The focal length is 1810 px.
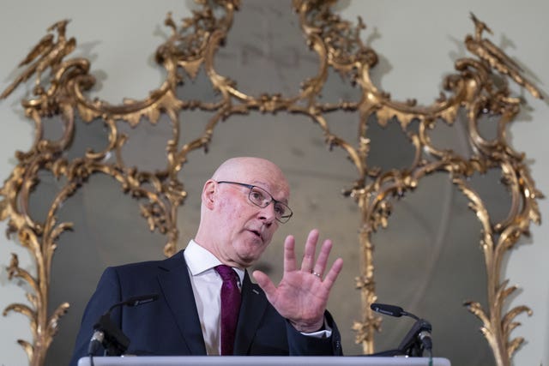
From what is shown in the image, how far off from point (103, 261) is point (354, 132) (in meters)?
1.28

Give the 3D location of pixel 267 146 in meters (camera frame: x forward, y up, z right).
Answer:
(7.93, 0.16, -0.03)

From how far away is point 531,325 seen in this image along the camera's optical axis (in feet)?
25.1

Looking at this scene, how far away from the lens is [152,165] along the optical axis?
25.8 feet

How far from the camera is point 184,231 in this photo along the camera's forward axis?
766cm

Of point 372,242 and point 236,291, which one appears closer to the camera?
point 236,291

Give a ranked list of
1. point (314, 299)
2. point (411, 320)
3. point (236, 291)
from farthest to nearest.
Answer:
1. point (411, 320)
2. point (236, 291)
3. point (314, 299)

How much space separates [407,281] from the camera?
25.2 ft

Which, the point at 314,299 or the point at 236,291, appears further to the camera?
the point at 236,291

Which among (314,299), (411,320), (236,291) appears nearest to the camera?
(314,299)

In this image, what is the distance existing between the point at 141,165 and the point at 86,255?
512 millimetres

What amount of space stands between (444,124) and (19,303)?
208 cm

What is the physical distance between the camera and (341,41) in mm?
8312

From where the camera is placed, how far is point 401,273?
25.2 feet

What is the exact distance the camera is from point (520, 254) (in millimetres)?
7805

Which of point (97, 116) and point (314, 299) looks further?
point (97, 116)

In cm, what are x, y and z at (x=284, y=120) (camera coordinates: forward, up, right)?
(802, 28, 4)

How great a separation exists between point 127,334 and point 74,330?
2.37 metres

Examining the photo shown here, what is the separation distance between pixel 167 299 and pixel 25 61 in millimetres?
2948

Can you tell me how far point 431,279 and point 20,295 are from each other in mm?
1735

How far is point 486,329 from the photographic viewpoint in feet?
24.8

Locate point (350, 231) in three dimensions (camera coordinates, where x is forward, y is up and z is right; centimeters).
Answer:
(775, -21, 32)

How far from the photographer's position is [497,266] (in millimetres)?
7707
